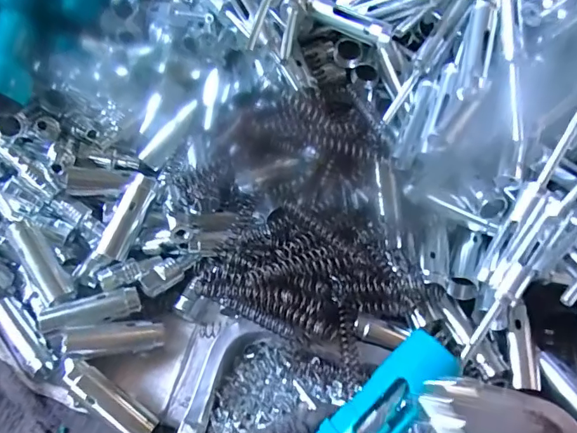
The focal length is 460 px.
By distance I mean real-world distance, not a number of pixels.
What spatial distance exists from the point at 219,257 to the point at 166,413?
11.9 cm

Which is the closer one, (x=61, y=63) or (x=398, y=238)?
(x=398, y=238)

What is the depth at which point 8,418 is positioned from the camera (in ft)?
1.082

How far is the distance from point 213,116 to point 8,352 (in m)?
0.240

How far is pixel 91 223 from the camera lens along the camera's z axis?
377mm

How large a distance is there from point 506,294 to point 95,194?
0.324 m

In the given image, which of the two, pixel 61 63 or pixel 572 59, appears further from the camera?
pixel 61 63

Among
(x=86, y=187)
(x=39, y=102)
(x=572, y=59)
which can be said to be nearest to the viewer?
(x=572, y=59)

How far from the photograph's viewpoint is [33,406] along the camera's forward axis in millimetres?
332

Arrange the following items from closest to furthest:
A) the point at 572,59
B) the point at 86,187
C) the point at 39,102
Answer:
the point at 572,59
the point at 86,187
the point at 39,102

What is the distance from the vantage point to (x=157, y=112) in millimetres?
400

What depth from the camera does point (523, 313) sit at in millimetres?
340

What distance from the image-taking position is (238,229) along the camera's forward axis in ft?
1.174

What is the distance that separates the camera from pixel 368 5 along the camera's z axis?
1.155 ft

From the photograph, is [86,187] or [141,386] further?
[86,187]

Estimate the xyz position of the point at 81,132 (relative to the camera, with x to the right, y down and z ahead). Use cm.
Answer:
(-17.5, -7.1, 38.8)

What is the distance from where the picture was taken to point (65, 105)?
42.1 cm

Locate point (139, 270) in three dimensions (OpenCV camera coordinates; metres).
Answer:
(-0.121, 0.044, 0.374)

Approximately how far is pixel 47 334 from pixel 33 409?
53mm

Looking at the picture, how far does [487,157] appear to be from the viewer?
1.098ft

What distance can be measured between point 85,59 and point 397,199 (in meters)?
0.298

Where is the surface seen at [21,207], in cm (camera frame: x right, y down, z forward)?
(-22.3, -0.8, 38.3)
